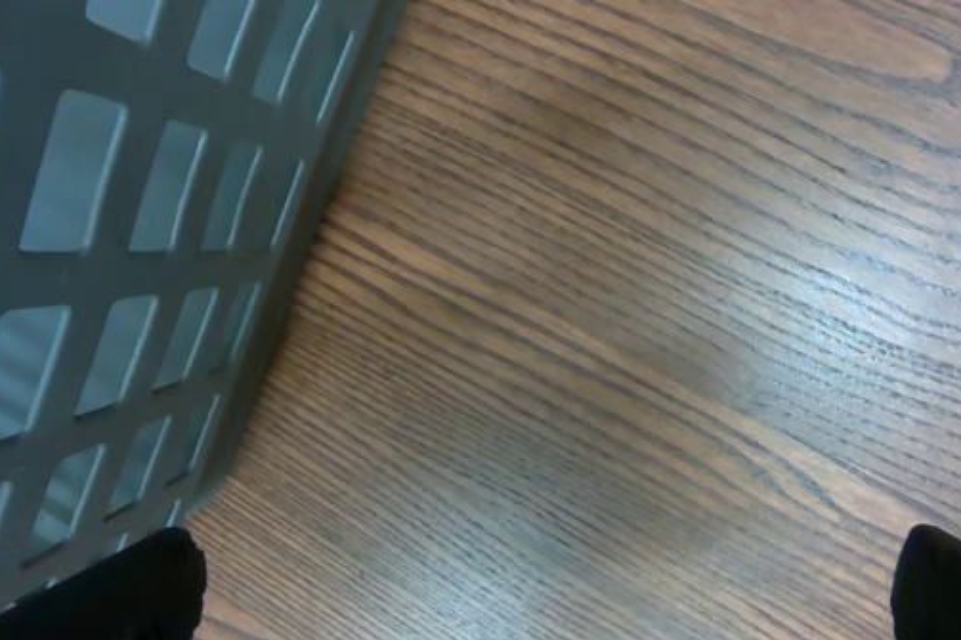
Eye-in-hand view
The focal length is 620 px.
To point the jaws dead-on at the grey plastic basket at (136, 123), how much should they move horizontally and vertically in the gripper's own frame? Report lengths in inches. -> You'd move 2.7 inches to the left and 2.4 inches up.
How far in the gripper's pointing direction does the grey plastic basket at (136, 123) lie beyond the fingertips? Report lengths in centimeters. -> The grey plastic basket at (136, 123): 4.4 centimeters.
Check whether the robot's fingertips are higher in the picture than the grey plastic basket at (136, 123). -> No.
